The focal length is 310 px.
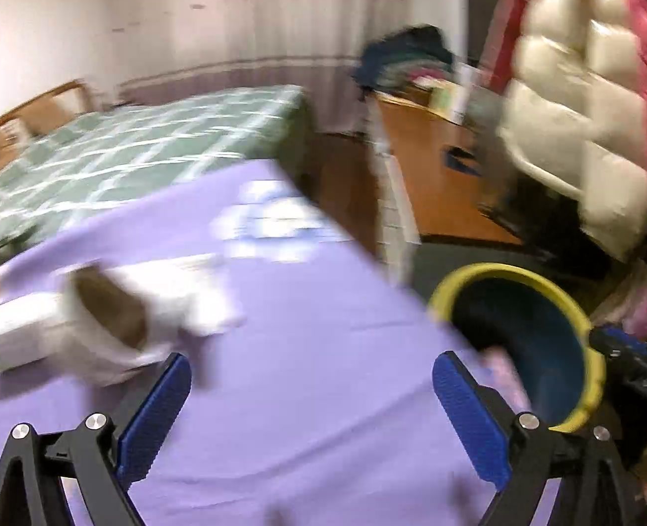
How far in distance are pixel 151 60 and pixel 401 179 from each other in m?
2.970

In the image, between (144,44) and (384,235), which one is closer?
(384,235)

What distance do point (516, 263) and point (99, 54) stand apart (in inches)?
141.45

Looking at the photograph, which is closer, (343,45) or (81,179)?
(81,179)

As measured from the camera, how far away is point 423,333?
211 millimetres

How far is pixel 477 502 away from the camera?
0.393 feet

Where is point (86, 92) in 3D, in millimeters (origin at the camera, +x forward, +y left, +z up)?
(1854, 2172, 1635)

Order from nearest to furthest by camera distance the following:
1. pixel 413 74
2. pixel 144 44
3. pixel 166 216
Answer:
pixel 166 216 → pixel 413 74 → pixel 144 44

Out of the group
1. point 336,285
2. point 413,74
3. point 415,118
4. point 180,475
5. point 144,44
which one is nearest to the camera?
point 180,475

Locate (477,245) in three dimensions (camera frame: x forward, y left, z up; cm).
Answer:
(60.0, -33.2, 4.0)

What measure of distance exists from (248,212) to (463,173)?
75.5 cm

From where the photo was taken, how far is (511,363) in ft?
1.243

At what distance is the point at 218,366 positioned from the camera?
19.4 centimetres

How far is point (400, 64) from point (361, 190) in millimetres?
941

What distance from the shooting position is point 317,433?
0.162 m

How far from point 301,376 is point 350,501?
0.290 feet

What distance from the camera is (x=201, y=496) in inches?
4.97

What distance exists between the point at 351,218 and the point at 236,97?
1.054m

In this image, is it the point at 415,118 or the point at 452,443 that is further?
the point at 415,118

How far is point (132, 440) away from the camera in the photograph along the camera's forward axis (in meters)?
0.057

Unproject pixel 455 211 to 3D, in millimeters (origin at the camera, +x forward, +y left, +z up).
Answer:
(669, -313, 122)

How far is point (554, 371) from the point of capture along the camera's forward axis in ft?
1.003

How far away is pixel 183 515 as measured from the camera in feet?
0.378
